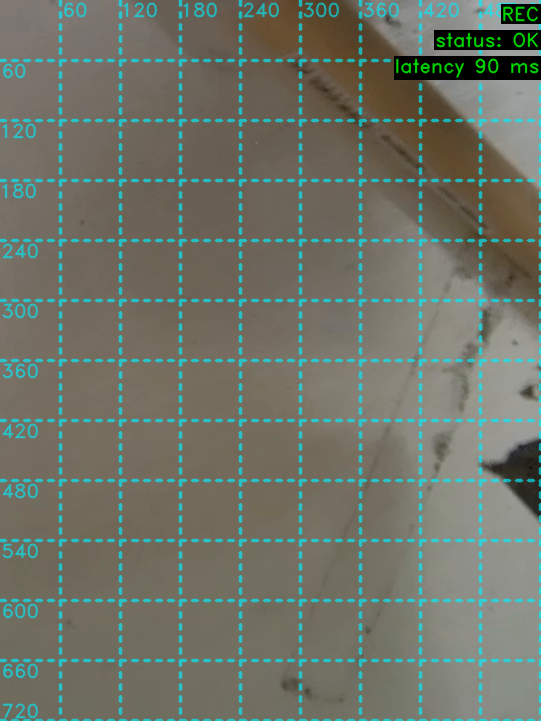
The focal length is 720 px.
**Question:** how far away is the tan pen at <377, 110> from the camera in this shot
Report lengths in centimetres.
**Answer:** Approximately 10.1 cm

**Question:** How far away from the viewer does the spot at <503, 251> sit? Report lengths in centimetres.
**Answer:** Approximately 12.4 cm

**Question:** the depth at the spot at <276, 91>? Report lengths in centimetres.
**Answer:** Approximately 10.0 cm

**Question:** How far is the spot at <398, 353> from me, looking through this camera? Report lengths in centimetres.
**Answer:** Approximately 12.5 cm

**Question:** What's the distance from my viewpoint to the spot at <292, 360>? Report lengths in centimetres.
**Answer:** Approximately 11.7 cm

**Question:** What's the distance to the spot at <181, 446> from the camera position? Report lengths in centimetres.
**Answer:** Approximately 11.3 cm

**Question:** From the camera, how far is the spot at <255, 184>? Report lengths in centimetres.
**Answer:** Approximately 10.4 cm

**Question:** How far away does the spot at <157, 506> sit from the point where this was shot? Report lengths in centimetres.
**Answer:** Approximately 11.4 cm

